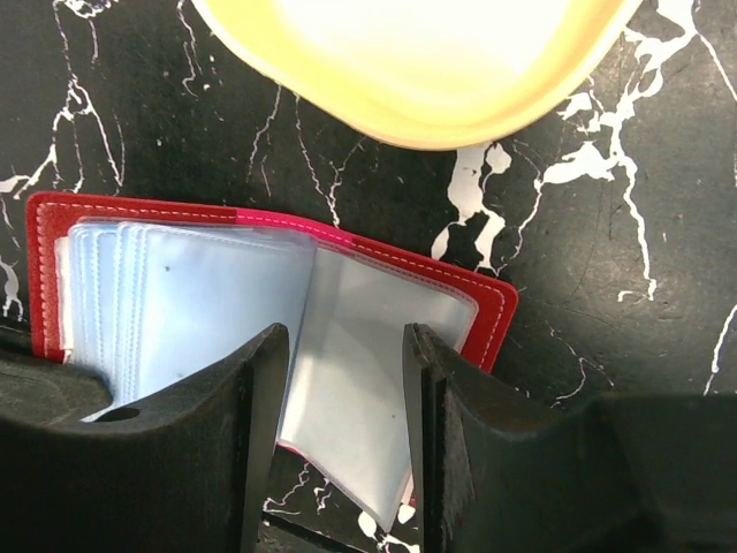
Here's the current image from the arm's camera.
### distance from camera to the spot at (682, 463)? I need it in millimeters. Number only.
32

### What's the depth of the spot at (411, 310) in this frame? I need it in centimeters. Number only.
15.8

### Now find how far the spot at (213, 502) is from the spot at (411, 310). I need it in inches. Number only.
3.8

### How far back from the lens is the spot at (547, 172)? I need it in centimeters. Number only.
13.5

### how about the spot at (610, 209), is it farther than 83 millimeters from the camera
Yes

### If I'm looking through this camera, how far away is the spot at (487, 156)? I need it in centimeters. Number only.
13.8

